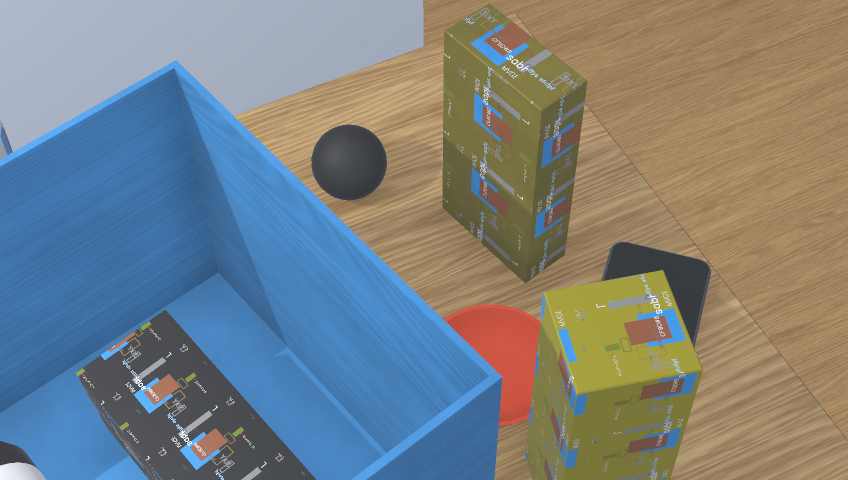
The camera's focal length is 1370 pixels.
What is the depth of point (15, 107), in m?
1.277
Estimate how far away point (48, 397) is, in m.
0.957
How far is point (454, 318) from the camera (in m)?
0.969
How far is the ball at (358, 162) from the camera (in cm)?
102.3
